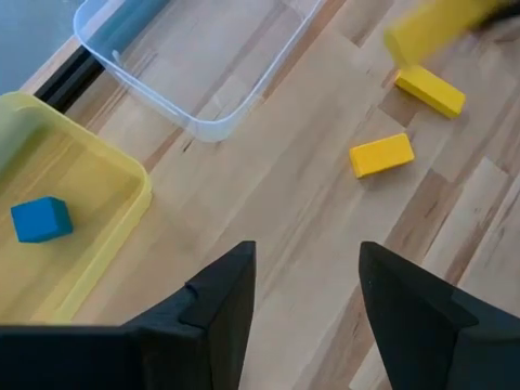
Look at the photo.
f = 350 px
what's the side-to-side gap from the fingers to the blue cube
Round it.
8 in left.

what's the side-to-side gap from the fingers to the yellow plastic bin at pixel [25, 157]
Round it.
9 in left.

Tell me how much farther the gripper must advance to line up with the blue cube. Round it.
~6 in.

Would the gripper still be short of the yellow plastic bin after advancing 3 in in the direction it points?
Yes.

